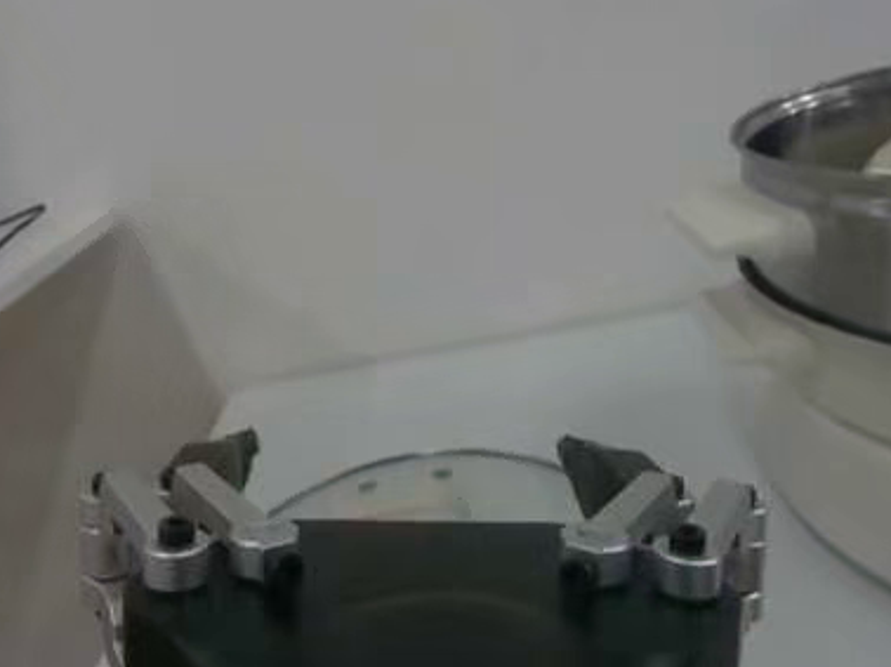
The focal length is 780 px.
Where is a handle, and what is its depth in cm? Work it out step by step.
Location: (731, 220)
Endpoints: (670, 214), (811, 226)
Size in the image = sqrt((811 - 670)^2 + (226 - 214)^2) = 142 px
Actual size ≈ 7.2 cm
Distance = focal length * actual size / size in the image = 780 * 7.2 / 142 = 39.5 cm
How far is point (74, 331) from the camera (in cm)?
78.9
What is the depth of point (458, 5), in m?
0.67
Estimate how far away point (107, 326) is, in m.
0.79
